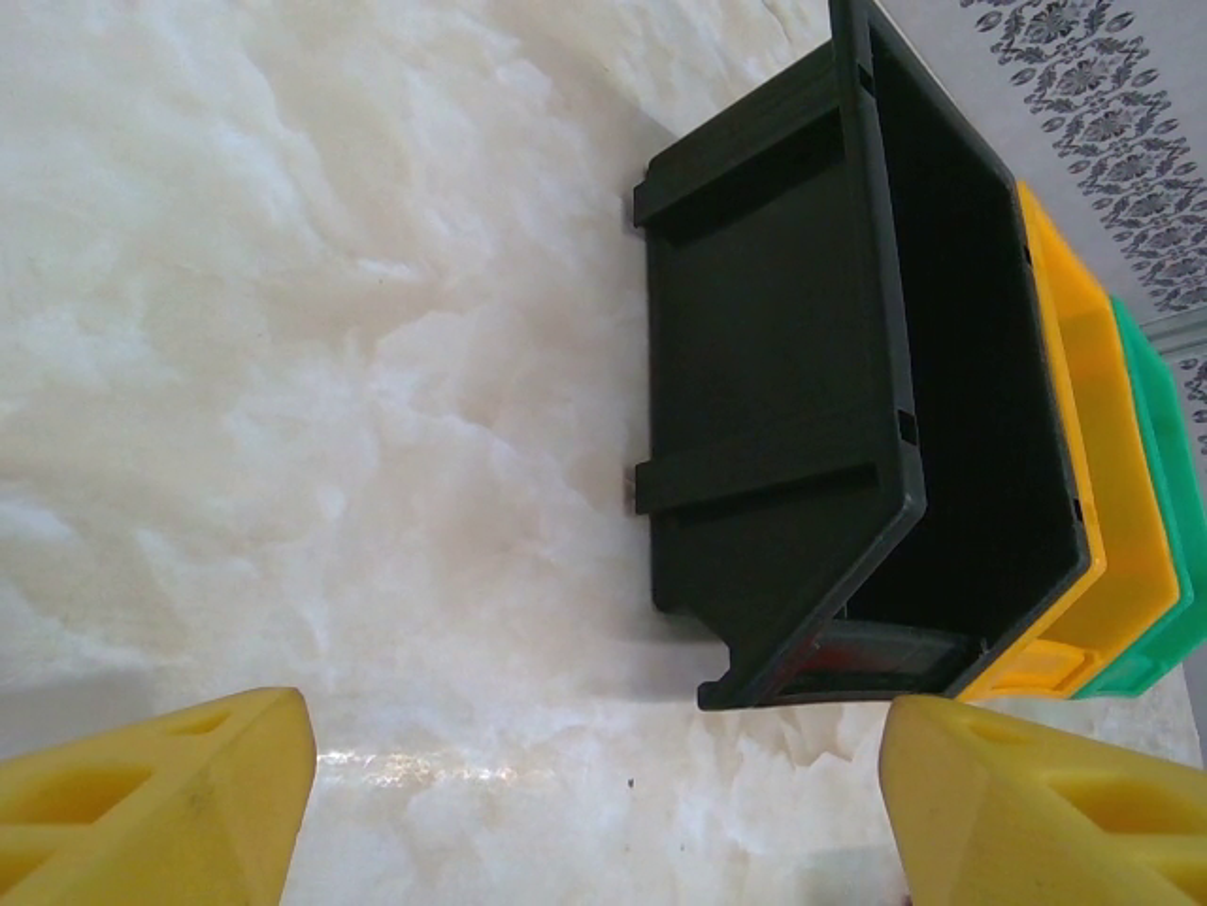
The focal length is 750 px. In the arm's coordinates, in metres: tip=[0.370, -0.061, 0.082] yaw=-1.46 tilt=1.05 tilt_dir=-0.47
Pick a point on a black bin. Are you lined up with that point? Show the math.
Black bin: at (857, 491)
Where the gripper would land if it went straight down: (346, 728)
Gap right in the image ≈ 0.074 m
Gap up in the image ≈ 0.047 m
Image right, in the arm's axes = (cos(yaw), sin(yaw)) = (cos(-1.46), sin(-1.46)) = (0.111, -0.994)
Image up, in the arm's axes = (-sin(yaw), cos(yaw)) = (0.994, 0.111)
Move = gap right × image right + gap up × image up = 0.074 × (0.111, -0.994) + 0.047 × (0.994, 0.111) = (0.055, -0.068) m
Target = tip + move = (0.370, -0.061) + (0.055, -0.068) = (0.425, -0.129) m
Distance to move = √(0.055² + (-0.068)²) = 0.087 m
Lined up (within 0.02 m)? 0.087 ≥ 0.02, so no
